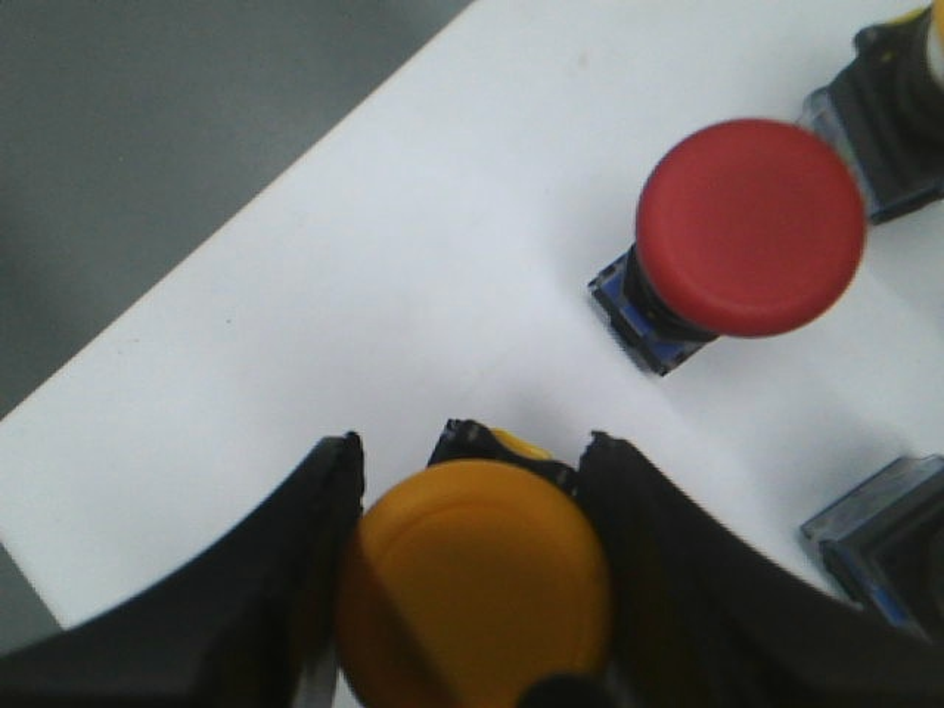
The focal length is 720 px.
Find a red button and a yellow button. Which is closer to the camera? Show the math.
Red button: pixel (752, 213), depth ≈ 12.4 cm
Yellow button: pixel (474, 583), depth ≈ 10.0 cm
Comparison: 10.0 < 12.4
Closer: yellow button
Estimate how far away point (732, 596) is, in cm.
7.6
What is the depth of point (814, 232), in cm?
12.3
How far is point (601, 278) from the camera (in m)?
0.180
